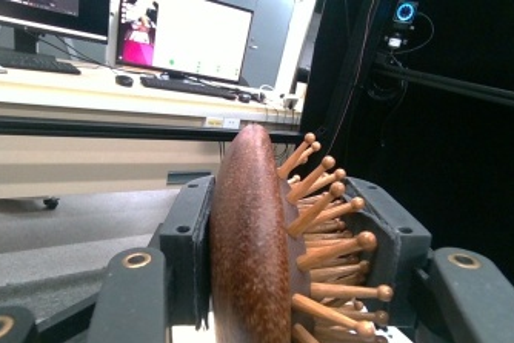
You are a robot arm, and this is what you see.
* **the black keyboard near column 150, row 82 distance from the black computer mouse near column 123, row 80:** 12.8 centimetres.
